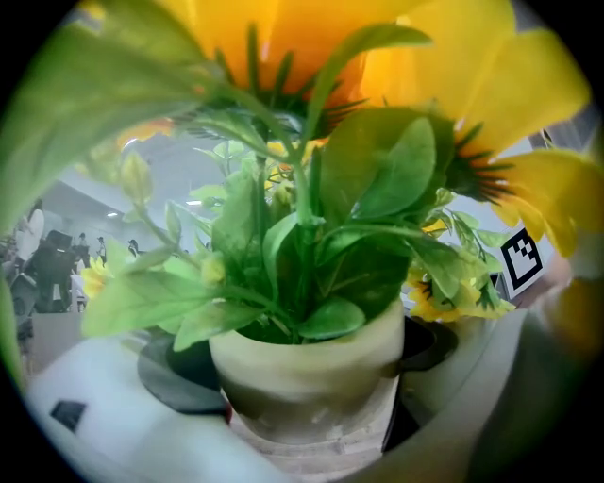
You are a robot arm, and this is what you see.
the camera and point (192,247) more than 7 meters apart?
no

